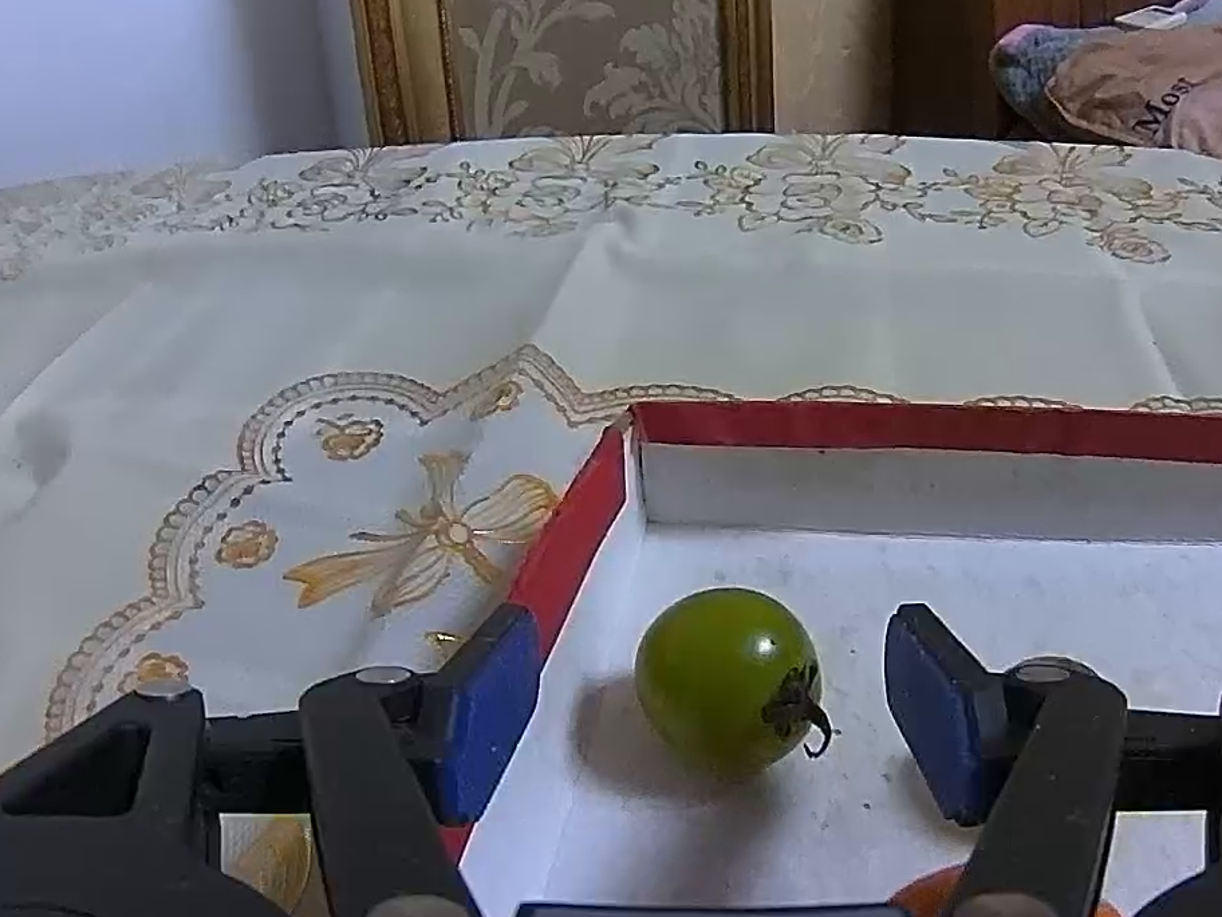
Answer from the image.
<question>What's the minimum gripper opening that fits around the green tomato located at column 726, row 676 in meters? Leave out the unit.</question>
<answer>0.03</answer>
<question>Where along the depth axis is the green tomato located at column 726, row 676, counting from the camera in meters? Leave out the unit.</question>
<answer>0.17</answer>
